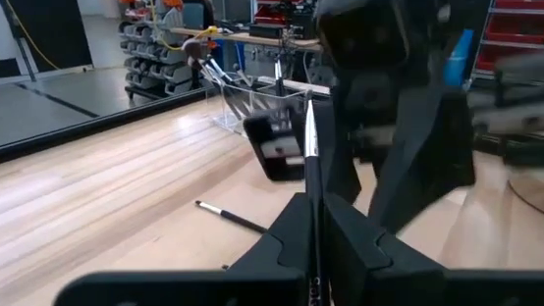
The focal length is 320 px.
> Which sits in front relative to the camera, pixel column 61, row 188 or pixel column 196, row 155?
pixel column 61, row 188
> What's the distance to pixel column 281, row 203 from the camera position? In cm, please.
34.9
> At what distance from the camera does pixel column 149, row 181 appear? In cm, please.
39.6
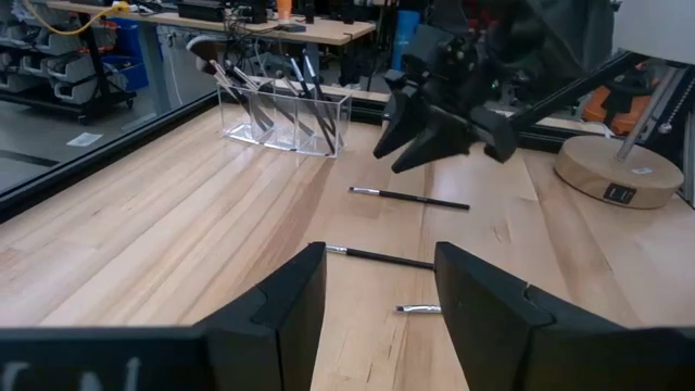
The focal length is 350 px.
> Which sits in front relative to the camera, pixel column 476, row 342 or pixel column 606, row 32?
pixel column 476, row 342
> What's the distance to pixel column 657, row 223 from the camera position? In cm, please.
40.8
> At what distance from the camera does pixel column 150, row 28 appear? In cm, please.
235.5
